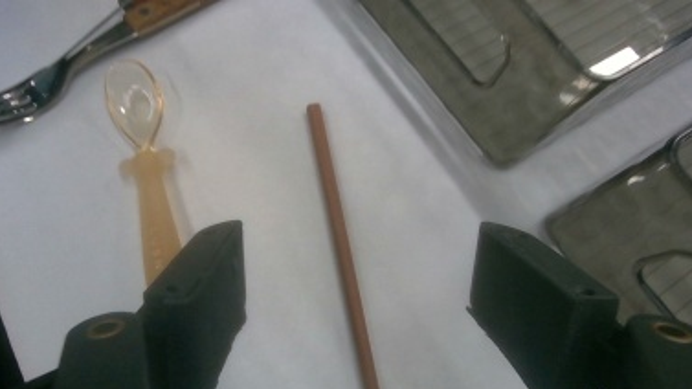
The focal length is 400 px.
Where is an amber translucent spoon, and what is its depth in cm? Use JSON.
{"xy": [133, 90], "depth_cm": 21.6}
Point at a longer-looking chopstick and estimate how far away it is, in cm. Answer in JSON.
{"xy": [312, 109], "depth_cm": 21.4}
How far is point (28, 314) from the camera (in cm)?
17.5
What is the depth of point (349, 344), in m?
0.18
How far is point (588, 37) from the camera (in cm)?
24.7
